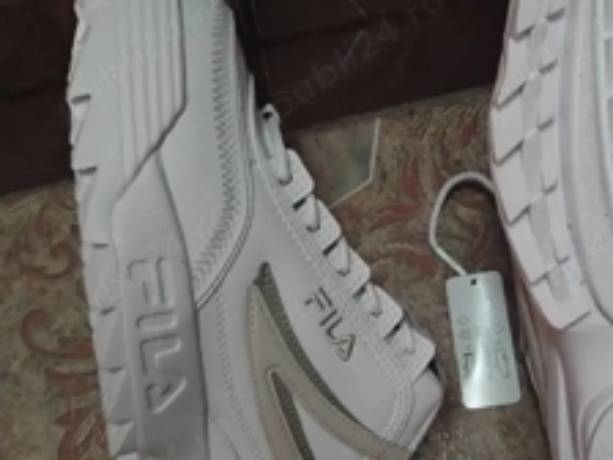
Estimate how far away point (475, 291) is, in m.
0.40
